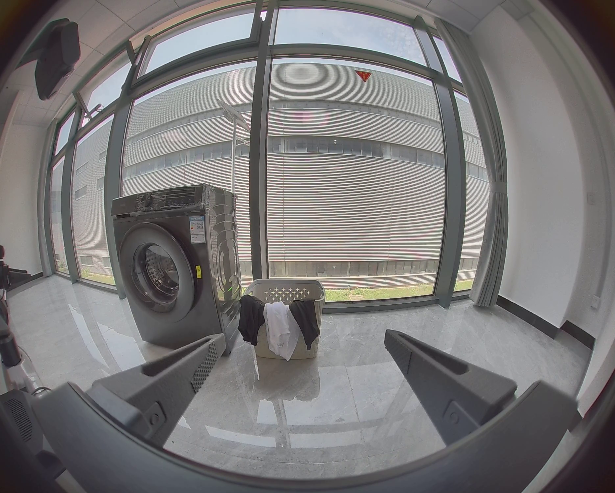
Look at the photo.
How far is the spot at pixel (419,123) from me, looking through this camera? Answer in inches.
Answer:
40.2
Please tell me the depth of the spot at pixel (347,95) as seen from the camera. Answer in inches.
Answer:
38.2
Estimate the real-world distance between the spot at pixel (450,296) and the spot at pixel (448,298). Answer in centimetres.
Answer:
3.1
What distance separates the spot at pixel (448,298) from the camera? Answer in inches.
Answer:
44.6
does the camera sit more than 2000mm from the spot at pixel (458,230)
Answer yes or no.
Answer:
no
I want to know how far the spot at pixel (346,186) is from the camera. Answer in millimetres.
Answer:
1109
